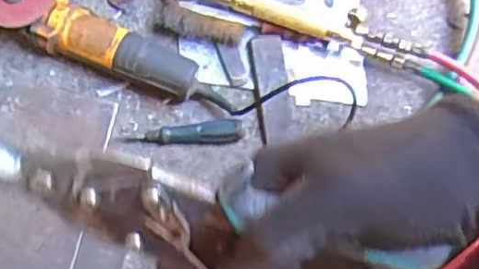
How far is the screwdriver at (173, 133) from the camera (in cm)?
75.7
